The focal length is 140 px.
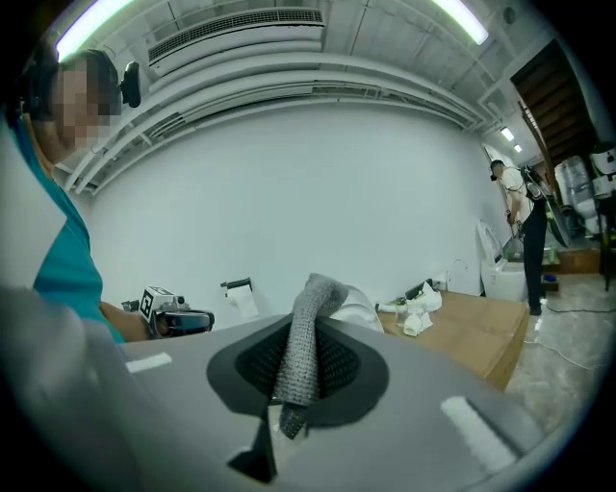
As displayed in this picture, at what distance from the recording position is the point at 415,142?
1.18 m

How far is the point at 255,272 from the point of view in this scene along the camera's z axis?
89.3 centimetres

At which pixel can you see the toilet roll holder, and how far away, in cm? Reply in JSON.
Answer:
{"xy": [238, 293], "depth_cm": 77.0}

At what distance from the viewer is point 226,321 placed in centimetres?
83.1

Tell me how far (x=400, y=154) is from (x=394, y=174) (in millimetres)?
299

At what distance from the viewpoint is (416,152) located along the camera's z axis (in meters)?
1.15

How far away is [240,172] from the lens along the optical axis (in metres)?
0.97

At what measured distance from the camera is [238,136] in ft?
3.32

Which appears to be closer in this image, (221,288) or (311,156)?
(221,288)

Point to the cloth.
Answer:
(318, 288)

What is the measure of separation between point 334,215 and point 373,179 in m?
0.48

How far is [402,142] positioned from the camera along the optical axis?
3.778ft

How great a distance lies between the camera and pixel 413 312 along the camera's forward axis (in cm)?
64.7

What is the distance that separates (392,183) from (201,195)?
1508 mm

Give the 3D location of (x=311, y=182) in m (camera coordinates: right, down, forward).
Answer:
(0.039, -0.432, 0.999)

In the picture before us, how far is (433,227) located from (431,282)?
0.51 meters

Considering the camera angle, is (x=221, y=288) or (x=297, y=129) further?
(x=297, y=129)

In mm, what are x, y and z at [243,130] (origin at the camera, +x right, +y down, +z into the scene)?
(-536, -975, 1025)
